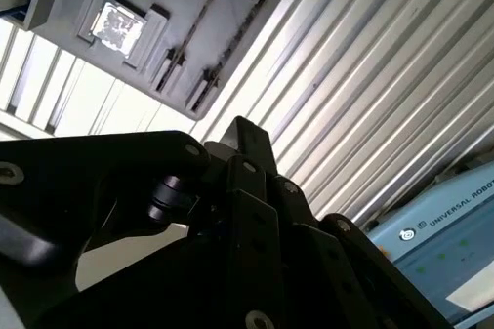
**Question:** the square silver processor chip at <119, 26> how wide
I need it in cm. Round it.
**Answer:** The square silver processor chip at <119, 26> is roughly 4 centimeters across.

